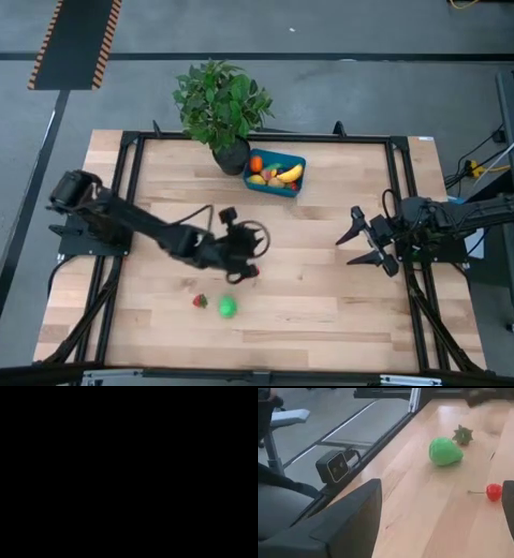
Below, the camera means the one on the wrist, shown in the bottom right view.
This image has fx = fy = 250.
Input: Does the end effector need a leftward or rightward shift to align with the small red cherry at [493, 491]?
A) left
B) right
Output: B
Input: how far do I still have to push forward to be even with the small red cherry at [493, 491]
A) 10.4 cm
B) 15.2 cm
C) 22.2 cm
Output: C
